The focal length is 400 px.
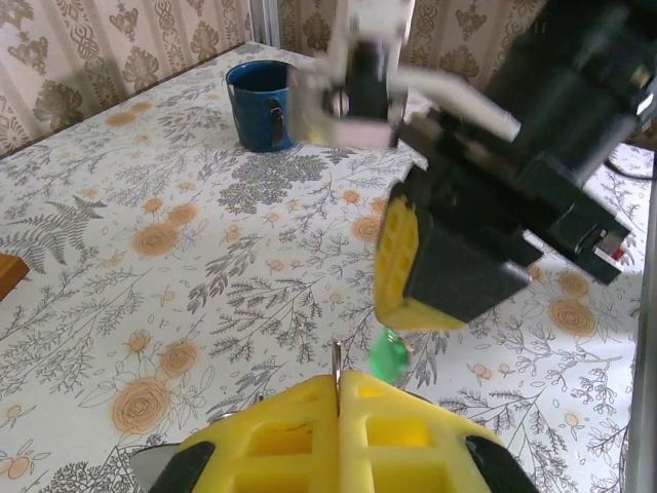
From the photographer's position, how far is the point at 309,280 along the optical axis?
0.372m

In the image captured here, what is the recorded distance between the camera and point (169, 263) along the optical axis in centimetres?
38.4

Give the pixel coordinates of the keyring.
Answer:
[337, 361]

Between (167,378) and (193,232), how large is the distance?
160mm

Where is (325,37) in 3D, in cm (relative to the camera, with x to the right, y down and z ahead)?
(-1.2, -40.1, 76.1)

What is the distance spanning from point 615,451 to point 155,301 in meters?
0.373

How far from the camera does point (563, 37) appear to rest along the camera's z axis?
5.59 inches

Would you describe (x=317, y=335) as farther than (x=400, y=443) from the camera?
Yes

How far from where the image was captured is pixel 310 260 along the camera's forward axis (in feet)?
1.282

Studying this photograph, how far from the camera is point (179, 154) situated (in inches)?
20.06

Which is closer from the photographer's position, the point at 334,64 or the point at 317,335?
the point at 334,64

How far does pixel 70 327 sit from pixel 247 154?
0.282m

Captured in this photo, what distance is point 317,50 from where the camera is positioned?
791 millimetres

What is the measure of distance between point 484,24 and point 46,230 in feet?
2.110

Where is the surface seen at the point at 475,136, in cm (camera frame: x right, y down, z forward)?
(5.4, -4.2, 15.0)

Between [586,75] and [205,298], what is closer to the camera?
[586,75]

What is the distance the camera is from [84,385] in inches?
11.76

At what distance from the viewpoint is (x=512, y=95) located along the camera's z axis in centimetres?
15.2
